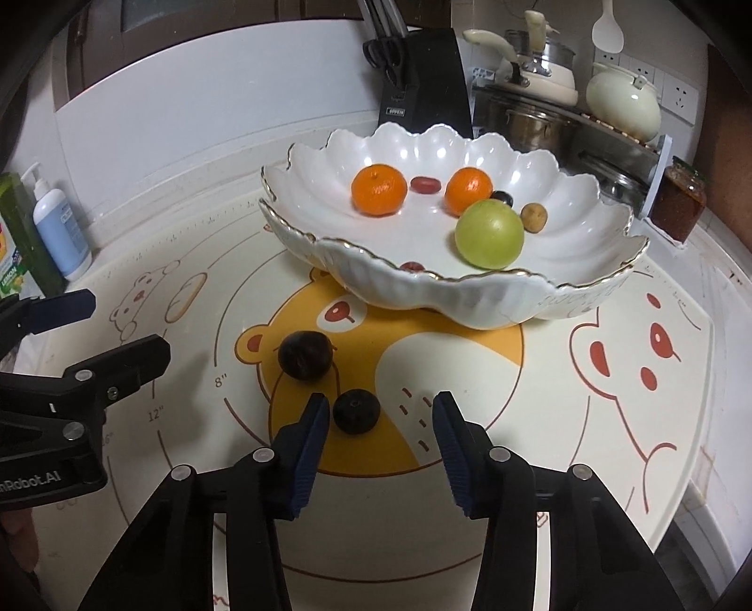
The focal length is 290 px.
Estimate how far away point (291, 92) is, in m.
0.326
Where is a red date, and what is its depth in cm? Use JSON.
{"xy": [424, 185], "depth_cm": 26.5}
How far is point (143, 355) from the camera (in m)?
0.087
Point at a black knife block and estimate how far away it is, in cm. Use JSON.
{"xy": [434, 96], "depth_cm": 33.9}
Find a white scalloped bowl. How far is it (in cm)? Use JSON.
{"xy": [570, 266], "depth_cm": 18.5}
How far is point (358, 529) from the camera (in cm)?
9.8
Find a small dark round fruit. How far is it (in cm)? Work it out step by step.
Position in the image: (304, 355)
Edge pixels: (305, 331), (305, 381)
Size in pixels = 381 - 331 = 50 px
Actual size: about 2.4 cm
Depth = focal length * actual size / size in pixels = 290 * 2.4 / 50 = 13.9 cm
